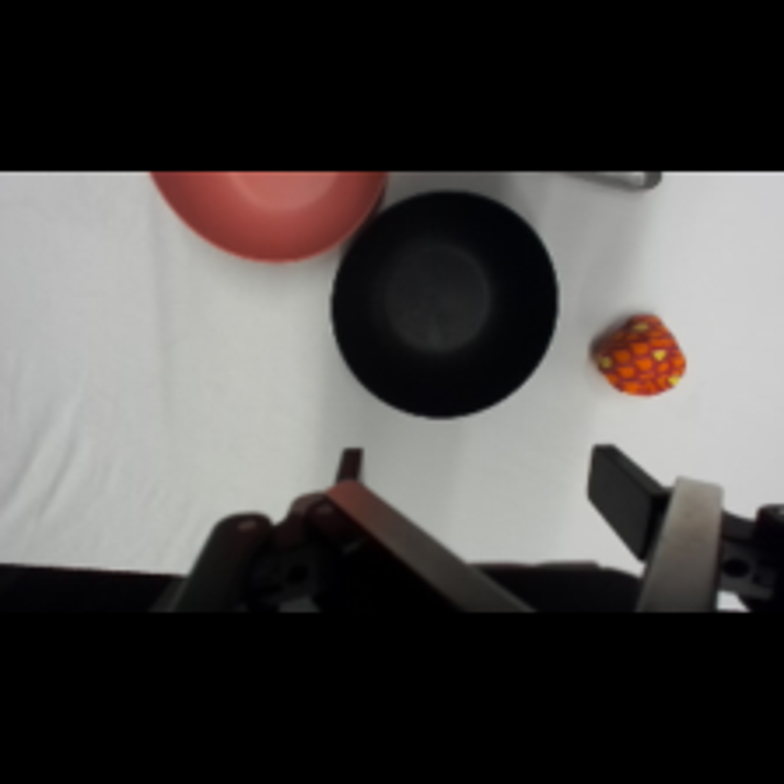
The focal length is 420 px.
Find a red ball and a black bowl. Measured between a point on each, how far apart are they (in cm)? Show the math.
Red ball: at (638, 355), depth ≈ 34.5 cm
Black bowl: at (446, 302), depth ≈ 38.1 cm
Difference across the image ≈ 16.1 cm
Depth difference = 38.1 - 34.5 = 3.6 cm
Total distance = sqrt(difference across the image^2 + depth difference^2) = sqrt(16.1^2 + 3.6^2) = 16.5 cm
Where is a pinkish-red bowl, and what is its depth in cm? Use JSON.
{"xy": [267, 208], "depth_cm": 35.6}
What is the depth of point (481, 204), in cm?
31.0
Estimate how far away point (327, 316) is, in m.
0.389
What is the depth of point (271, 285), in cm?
37.9
